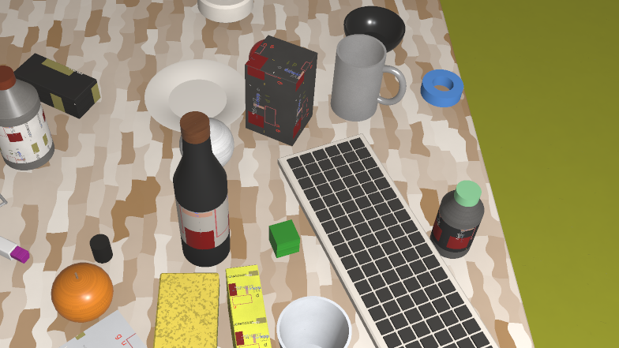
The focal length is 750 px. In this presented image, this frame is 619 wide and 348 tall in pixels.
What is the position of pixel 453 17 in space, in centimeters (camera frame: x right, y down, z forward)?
(46.7, -50.7, 243.3)

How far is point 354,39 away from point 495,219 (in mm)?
315

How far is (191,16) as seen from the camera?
1.22m

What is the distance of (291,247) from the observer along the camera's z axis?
0.93 m

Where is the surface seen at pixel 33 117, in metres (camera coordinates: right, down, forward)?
(-0.349, -0.071, 0.946)

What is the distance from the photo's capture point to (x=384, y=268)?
91.5 centimetres

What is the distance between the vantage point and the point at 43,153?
995 mm

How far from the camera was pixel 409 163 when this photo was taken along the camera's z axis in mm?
1045

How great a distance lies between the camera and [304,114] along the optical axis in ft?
3.44

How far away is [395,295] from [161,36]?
573 millimetres

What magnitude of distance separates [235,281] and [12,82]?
0.38 m

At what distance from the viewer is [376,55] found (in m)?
1.06

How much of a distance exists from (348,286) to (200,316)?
0.590 feet

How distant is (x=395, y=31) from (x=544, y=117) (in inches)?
44.08

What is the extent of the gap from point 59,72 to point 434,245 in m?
0.58

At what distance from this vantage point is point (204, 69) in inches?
44.29

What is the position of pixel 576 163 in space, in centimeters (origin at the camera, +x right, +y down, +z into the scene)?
(73.7, -2.8, 206.6)

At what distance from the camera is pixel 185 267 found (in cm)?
91.9
